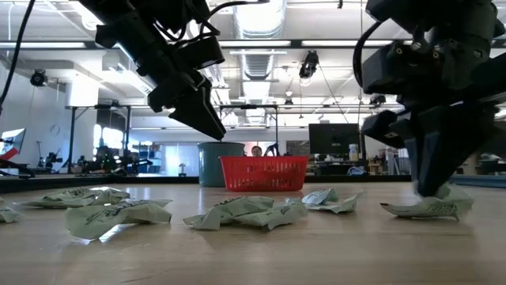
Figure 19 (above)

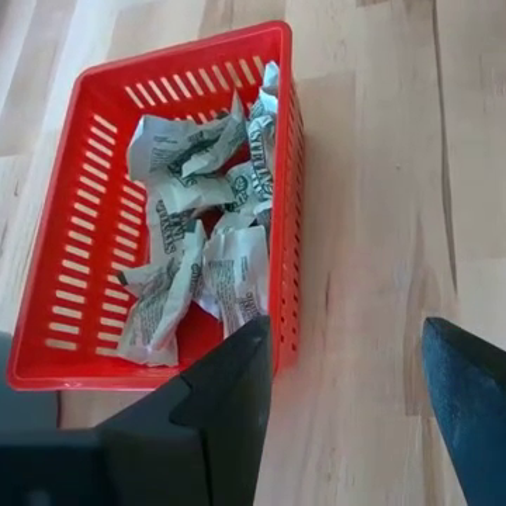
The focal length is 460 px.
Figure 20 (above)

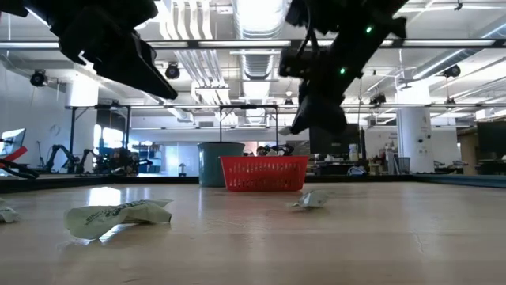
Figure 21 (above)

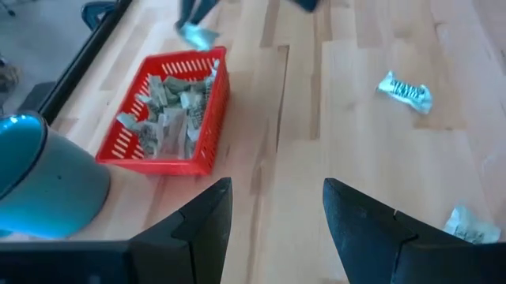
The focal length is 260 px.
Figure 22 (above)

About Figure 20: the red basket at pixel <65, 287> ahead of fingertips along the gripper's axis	86 millimeters
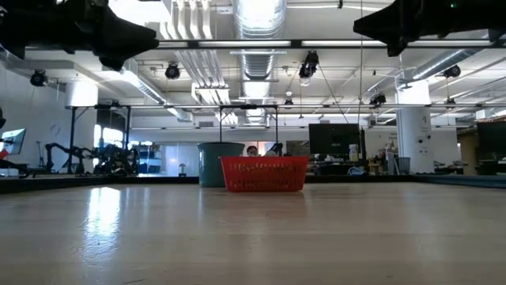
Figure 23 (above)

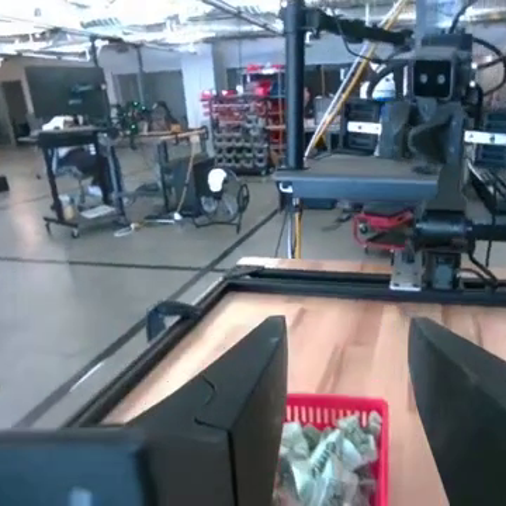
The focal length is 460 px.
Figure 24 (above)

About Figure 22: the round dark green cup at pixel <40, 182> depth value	221 millimeters
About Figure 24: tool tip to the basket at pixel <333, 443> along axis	192 millimeters
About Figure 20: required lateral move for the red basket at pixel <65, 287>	left
